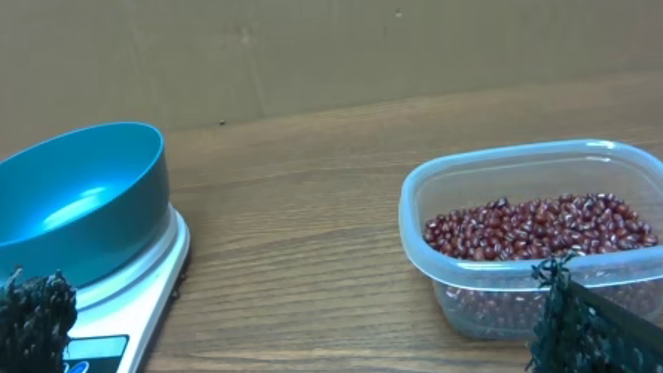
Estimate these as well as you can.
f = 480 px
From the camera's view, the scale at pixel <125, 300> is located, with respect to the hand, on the left.
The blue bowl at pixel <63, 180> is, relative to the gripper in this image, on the left.
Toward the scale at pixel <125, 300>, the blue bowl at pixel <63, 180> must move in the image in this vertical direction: down.
